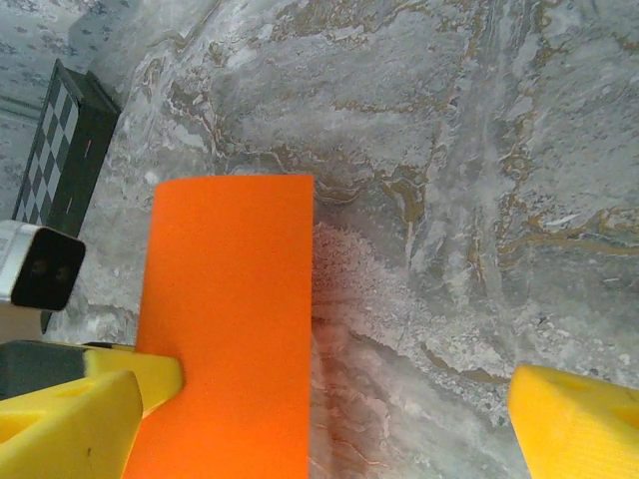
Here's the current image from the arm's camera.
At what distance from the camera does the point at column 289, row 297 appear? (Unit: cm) 19 cm
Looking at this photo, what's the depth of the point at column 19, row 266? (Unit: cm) 19 cm
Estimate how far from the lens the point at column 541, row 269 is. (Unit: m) 0.15 m
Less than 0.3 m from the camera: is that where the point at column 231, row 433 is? yes
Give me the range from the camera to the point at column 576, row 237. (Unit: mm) 141 mm
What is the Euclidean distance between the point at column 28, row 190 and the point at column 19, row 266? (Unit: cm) 49 cm
